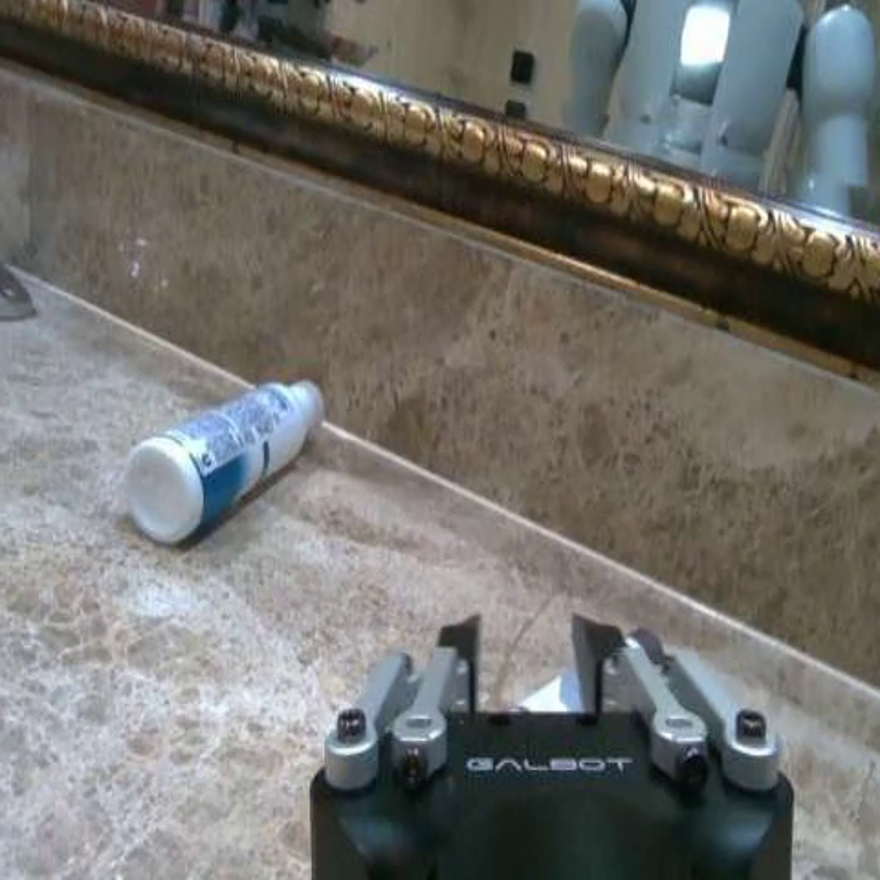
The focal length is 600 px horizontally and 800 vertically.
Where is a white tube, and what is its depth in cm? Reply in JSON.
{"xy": [202, 466], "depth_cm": 27.8}
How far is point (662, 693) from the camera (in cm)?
14.3
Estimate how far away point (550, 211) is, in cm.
35.0
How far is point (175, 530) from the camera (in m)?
0.278
